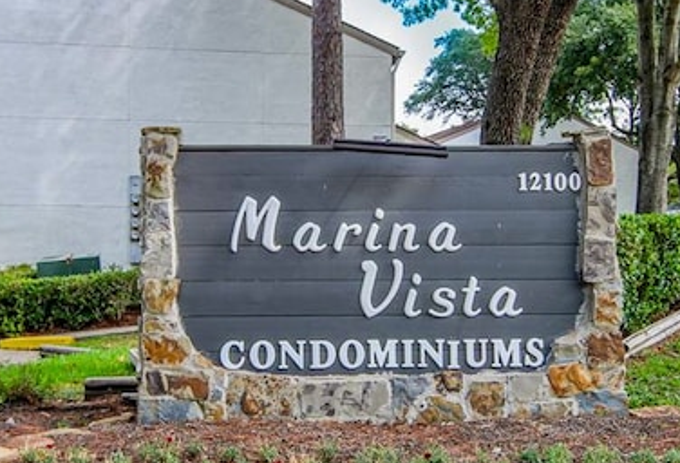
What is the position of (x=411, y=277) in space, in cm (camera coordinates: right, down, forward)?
(39, 26, 381)

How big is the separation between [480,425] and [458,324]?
21.6 inches

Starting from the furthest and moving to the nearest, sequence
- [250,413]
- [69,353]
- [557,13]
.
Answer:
1. [69,353]
2. [557,13]
3. [250,413]

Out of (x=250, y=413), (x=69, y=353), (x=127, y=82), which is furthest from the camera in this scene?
(x=127, y=82)

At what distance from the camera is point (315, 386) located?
3.72m

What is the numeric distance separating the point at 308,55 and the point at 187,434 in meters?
9.50

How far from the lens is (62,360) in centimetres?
622

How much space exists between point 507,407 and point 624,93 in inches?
1038

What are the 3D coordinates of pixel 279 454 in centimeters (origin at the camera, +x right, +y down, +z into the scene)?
(-27, 100, 309)

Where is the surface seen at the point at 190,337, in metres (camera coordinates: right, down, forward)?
(-0.80, 0.57, 3.72)

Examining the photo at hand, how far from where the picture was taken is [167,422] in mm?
3625

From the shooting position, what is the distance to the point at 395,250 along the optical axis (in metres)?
3.81

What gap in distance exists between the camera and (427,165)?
387cm

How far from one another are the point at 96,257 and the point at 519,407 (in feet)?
28.7

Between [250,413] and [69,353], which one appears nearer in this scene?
[250,413]

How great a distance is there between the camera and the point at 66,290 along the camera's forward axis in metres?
8.85

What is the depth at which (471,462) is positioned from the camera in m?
3.03

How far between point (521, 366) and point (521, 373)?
0.04 m

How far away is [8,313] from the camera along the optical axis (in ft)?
28.2

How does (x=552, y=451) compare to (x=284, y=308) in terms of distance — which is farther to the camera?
(x=284, y=308)

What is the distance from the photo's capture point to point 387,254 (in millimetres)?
3810

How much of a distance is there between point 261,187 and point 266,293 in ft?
1.91

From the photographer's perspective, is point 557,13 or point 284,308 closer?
point 284,308
